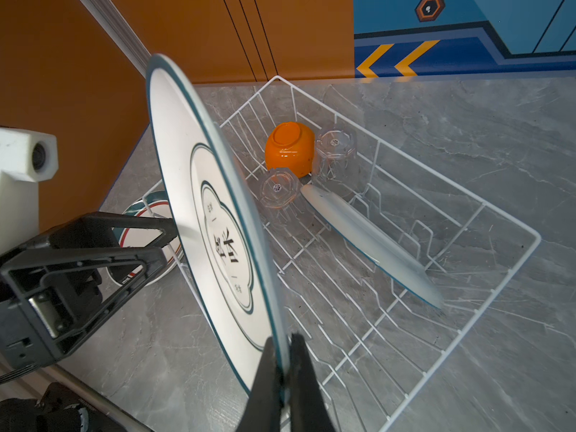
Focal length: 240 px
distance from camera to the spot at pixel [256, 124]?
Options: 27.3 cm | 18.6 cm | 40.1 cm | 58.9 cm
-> 58.9 cm
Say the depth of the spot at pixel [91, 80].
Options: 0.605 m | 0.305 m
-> 0.605 m
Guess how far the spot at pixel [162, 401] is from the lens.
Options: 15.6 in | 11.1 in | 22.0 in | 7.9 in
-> 15.6 in
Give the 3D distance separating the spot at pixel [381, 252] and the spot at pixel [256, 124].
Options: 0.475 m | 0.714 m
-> 0.475 m
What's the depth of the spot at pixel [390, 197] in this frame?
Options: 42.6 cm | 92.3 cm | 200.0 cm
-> 42.6 cm
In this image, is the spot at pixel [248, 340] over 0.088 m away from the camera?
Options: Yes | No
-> Yes
